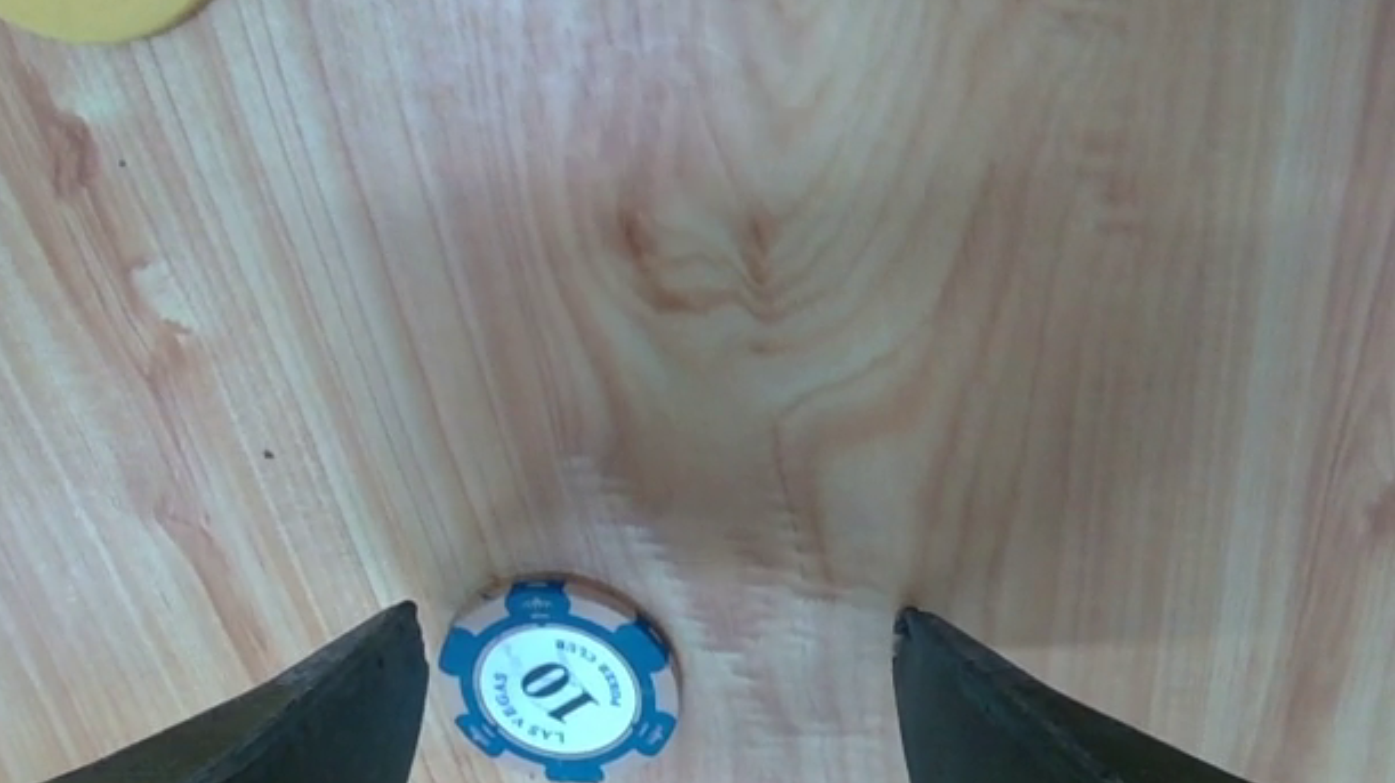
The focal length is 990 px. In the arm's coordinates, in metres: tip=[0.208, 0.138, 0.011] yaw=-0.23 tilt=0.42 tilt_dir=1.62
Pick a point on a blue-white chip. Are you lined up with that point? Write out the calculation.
Blue-white chip: pixel (560, 679)
Going straight down, the gripper lands at: (663, 612)
Offset right in the picture ≈ -0.016 m
Offset up in the picture ≈ -0.013 m
Picture right, in the arm's axes = (cos(yaw), sin(yaw)) = (cos(-0.23), sin(-0.23)) = (0.974, -0.228)
Picture up, in the arm's axes = (-sin(yaw), cos(yaw)) = (0.228, 0.974)
Move = offset right * picture right + offset up * picture up = -0.016 * (0.974, -0.228) + (-0.013) * (0.228, 0.974) = (-0.019, -0.009) m
New position = tip + move = (0.208, 0.138) + (-0.019, -0.009) = (0.189, 0.129) m
Length of the move = sqrt((-0.019)^2 + (-0.009)^2) = 0.021 m
Lined up (within 0.02 m)? 0.021 >= 0.02, so no
